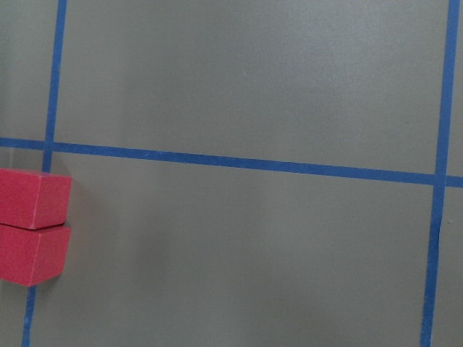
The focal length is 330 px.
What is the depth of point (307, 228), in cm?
32.6
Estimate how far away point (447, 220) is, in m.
0.312
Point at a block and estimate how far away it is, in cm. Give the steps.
Pixel: (34, 196)
Opposite edges: (29, 228), (36, 171)
Apparent span = sqrt((36 - 29)**2 + (228 - 171)**2) = 57 px
Physical span ~ 5.3 cm
Depth = focal length * physical span / apparent span = 330 * 5.3 / 57 = 30.7 cm
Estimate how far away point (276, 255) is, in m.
0.328
